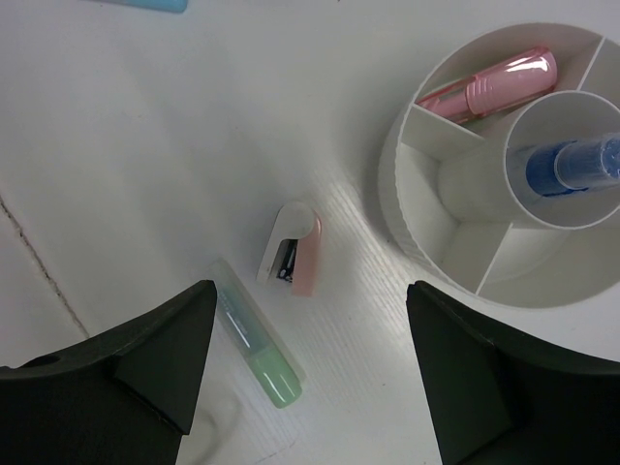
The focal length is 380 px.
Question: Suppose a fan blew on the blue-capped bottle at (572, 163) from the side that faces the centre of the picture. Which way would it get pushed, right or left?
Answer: right

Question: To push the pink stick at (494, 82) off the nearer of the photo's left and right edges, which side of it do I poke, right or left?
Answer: left

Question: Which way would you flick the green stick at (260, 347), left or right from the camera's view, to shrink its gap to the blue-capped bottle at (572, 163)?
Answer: right

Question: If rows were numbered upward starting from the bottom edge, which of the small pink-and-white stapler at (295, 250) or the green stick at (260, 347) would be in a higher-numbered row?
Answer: the small pink-and-white stapler

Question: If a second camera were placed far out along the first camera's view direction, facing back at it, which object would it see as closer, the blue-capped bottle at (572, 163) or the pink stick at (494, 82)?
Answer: the pink stick

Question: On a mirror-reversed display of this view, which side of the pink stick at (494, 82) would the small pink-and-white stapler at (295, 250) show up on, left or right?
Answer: right

